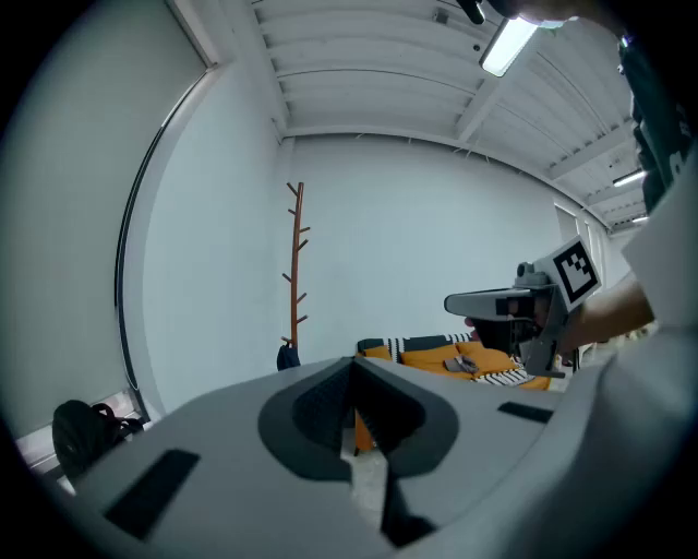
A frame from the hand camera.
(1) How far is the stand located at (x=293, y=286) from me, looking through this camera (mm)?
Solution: 822 mm
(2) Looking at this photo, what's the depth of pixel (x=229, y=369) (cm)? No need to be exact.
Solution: 80 cm
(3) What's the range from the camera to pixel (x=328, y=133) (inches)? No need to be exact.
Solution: 53 in
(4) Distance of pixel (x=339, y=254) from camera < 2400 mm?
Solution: Yes
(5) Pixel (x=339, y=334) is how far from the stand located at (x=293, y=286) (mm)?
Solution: 702 mm
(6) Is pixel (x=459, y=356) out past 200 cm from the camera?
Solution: No
